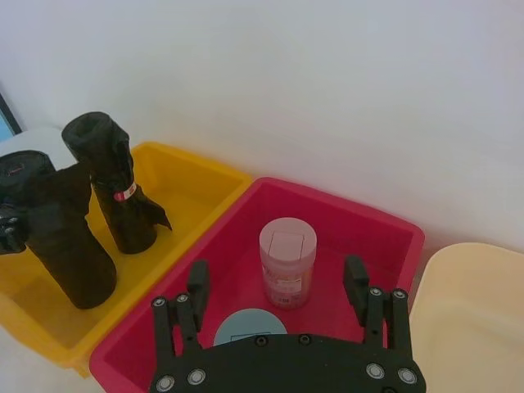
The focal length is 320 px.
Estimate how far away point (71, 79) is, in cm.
49.1
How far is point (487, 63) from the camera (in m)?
0.208
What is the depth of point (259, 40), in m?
0.280
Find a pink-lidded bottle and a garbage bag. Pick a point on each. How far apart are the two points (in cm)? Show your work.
Pink-lidded bottle: pixel (288, 239), depth ≈ 27.6 cm
Garbage bag: pixel (95, 139), depth ≈ 26.9 cm
Offset across the image ≈ 18.3 cm
Depth offset = 27.6 − 26.9 = 0.7 cm
Distance = √(offset across the image² + depth offset²) = √(18.3² + 0.7²) = 18.3 cm
